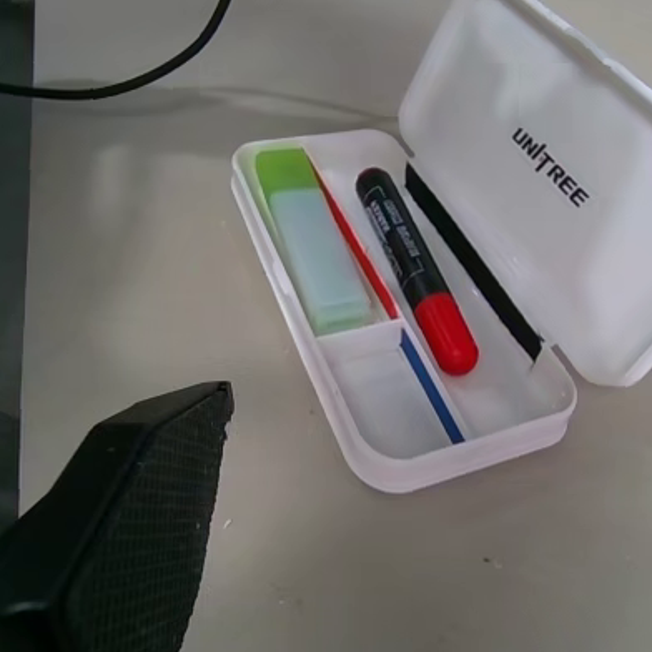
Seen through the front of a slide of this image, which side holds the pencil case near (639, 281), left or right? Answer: right
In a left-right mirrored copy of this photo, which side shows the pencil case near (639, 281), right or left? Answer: left
